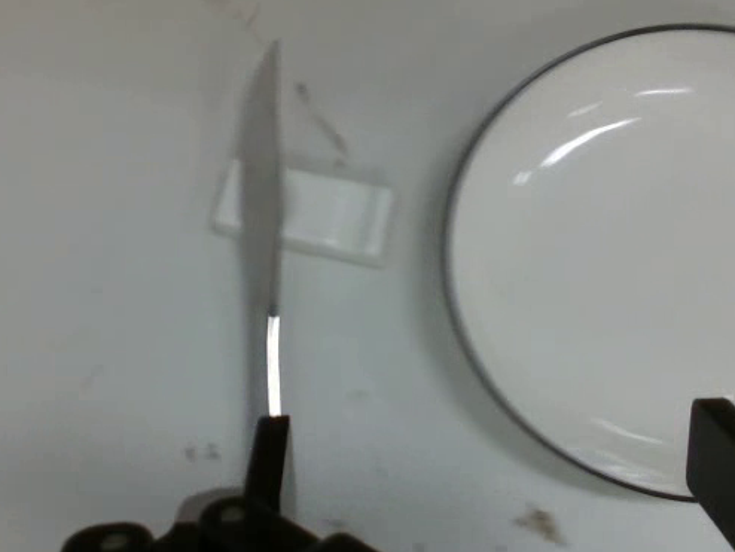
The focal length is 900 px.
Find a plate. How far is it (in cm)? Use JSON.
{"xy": [639, 256], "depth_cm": 36.2}
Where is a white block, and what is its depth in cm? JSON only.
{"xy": [319, 217], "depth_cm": 37.4}
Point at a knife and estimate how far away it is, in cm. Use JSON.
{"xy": [264, 262], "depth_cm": 38.8}
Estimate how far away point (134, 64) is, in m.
0.420
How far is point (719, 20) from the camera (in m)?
0.384
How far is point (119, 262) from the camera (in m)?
0.399
